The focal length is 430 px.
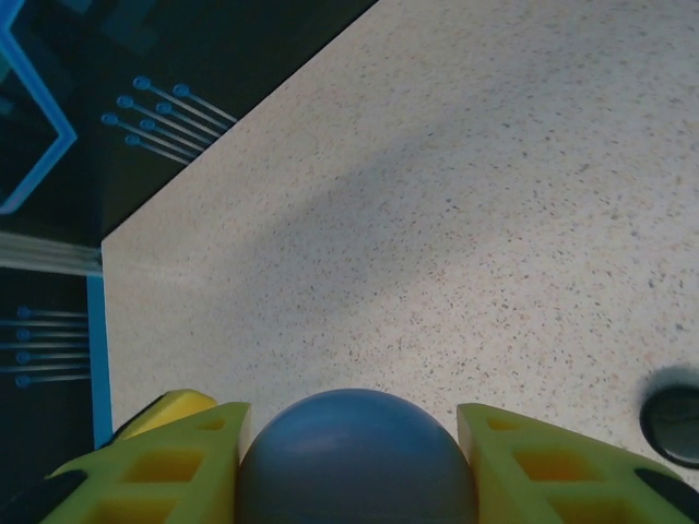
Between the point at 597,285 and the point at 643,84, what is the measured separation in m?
0.150

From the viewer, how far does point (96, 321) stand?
0.745 metres

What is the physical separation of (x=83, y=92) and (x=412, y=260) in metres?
0.420

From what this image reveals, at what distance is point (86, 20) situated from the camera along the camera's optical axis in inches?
16.29

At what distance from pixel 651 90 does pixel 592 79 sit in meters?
0.042

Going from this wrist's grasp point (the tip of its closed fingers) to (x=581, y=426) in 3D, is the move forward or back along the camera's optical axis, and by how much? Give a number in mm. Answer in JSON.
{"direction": "forward", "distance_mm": 203}

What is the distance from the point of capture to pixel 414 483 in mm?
74

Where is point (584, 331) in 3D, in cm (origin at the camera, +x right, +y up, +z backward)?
(16.8, -4.7, -30.5)

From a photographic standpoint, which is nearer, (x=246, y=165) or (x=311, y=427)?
(x=311, y=427)

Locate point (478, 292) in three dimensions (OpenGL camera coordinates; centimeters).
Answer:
(10.6, -2.1, -35.4)

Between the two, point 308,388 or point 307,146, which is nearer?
point 308,388

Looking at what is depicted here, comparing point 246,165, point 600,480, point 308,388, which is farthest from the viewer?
point 246,165

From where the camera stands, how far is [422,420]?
81mm

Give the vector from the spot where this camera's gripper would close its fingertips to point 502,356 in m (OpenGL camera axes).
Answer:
(0.118, -0.036, -0.241)

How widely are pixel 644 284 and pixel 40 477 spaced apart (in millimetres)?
790

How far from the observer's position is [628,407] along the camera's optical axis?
0.927 feet

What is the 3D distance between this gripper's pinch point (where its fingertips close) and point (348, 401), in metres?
0.013

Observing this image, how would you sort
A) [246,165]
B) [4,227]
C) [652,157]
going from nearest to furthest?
[652,157] → [246,165] → [4,227]

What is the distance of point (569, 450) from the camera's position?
0.070m

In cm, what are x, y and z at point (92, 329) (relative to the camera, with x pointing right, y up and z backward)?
(-45.8, -11.1, -75.0)

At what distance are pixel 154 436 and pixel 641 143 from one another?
1.156 feet

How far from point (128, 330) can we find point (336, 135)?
45.1 centimetres

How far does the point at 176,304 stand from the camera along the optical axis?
1.958ft

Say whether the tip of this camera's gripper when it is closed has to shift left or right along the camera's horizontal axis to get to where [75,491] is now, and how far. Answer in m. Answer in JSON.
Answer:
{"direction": "left", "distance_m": 0.040}

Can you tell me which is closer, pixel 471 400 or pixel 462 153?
pixel 471 400

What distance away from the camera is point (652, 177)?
29.5cm

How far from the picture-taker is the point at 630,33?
31.6cm
